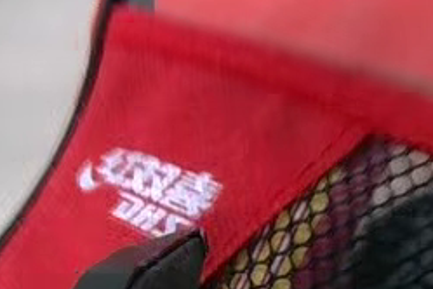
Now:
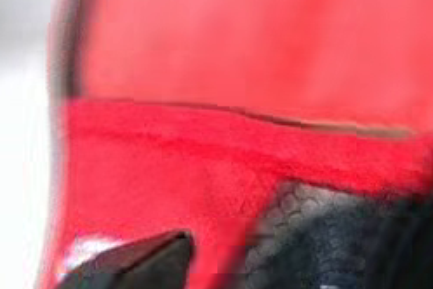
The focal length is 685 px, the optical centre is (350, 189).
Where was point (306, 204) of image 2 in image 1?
moved
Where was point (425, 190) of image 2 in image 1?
moved
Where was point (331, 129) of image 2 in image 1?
moved
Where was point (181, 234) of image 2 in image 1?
on the gripper
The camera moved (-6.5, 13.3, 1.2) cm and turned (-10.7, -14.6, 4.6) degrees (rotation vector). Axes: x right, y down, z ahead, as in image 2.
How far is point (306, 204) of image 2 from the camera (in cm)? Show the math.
Match in image 1: it moved, so can't triangulate
Depth ≈ 11.6 cm
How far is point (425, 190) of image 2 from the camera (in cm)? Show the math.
Match in image 1: it moved, so can't triangulate
Depth ≈ 10.4 cm
